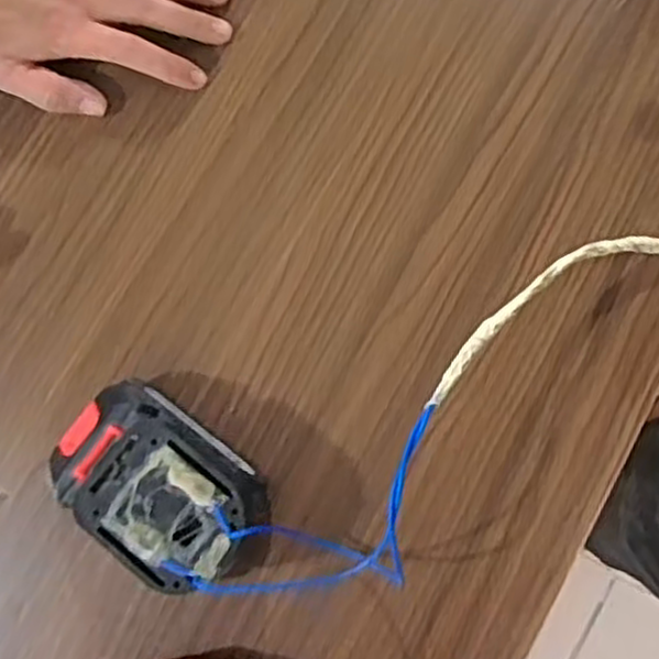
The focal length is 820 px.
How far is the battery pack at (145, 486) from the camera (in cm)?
47.4
